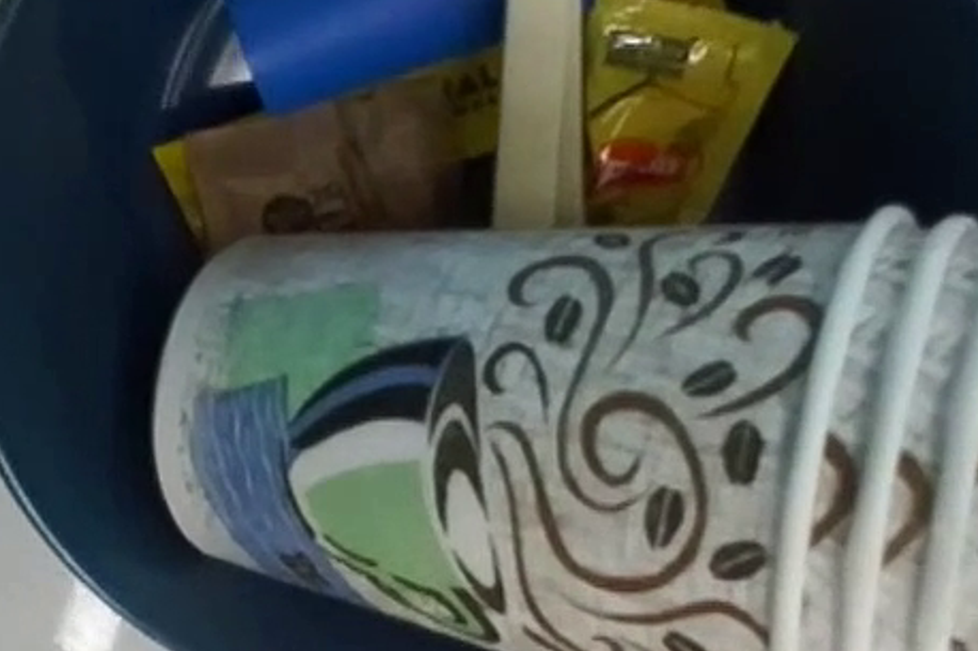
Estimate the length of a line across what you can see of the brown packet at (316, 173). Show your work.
Real span ≈ 4.9 cm
Endpoints: (195, 195), (456, 148)
Apparent span = √((456 - 195)² + (195 - 148)²) = 265 px
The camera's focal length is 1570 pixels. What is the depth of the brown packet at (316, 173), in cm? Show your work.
Depth = focal length × real span / apparent span = 1570 × 4.9 / 265 = 29.0 cm
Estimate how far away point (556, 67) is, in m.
0.251
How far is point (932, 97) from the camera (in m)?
0.264
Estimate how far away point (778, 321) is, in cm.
21.4
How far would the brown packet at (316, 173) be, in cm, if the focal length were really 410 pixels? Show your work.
Depth = focal length × real span / apparent span = 410 × 4.9 / 265 = 7.6 cm
